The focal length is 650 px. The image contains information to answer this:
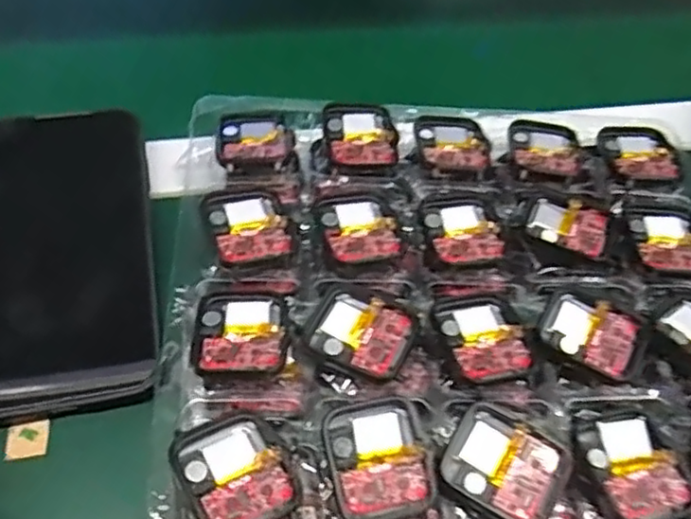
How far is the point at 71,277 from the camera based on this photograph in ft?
0.951

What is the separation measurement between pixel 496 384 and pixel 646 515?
2.71 inches

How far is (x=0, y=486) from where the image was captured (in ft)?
0.896

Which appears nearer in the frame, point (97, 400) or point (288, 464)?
point (288, 464)

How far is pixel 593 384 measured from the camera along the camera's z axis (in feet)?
0.903

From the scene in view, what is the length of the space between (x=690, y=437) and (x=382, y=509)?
0.406 feet

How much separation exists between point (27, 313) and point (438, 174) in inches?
7.86

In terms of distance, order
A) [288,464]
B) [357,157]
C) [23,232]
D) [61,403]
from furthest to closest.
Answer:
1. [357,157]
2. [23,232]
3. [61,403]
4. [288,464]

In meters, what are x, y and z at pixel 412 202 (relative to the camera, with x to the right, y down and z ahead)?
(0.032, -0.028, 0.314)

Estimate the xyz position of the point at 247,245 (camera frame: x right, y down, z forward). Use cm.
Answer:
(-4.3, -0.6, 28.7)

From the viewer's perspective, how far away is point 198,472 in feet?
0.758

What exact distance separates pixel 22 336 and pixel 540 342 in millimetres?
219

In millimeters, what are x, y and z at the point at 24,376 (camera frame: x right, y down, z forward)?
(-134, 49, 272)

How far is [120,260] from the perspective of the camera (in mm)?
297

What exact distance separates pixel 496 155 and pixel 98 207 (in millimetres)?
199

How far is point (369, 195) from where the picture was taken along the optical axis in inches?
12.36

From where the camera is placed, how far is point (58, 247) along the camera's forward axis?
0.293 metres

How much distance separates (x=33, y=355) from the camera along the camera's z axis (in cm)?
27.6

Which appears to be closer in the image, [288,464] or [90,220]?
[288,464]

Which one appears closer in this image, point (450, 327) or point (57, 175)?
point (450, 327)

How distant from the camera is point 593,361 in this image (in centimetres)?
27.4

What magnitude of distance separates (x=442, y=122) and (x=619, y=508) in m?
0.206

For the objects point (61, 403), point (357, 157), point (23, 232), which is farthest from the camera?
point (357, 157)
